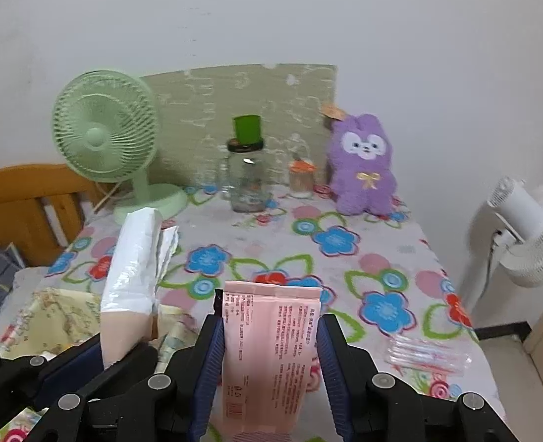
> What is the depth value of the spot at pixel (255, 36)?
Approximately 56.1 cm.
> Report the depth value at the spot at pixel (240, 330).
It's about 11.7 cm away.
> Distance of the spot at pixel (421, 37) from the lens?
The camera is 52.9 cm from the spot at pixel (421, 37).
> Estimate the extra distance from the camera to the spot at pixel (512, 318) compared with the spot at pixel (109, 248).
46.4 cm farther.
